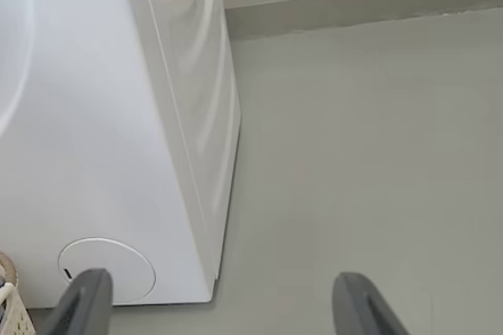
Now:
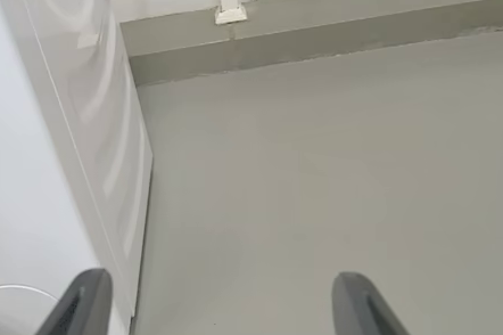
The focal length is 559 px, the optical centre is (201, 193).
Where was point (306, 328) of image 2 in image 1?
[404, 307]
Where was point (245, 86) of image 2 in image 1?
[340, 45]
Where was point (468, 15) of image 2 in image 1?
out of view
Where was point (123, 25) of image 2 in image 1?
out of view
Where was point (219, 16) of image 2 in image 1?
out of view
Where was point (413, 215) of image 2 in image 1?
out of view
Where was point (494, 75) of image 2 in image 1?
out of view
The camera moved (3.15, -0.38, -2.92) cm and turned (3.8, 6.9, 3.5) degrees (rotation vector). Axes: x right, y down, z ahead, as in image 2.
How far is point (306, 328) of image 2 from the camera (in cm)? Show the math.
Match in image 1: (404, 307)
Lens distortion: small
Without the rotation = (404, 307) rotated by (-3.8, -6.9, -3.5) degrees = (341, 331)
Shift in x = 341 - 306 = 35 px
Pixels from centre = 341 - 201 = 140 px
Depth = (focal length * move right - pixels from centre * move ahead) / shift = (559 * 3.15 - 140 * (-2.92)) / 35 = (1760.85 - (-408.8)) / 35 = 2169.65 / 35 = 62.0 cm
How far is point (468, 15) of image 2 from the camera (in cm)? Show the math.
Match in image 1: out of view, so can't triangulate
Depth by eye ≈ 109.7 cm
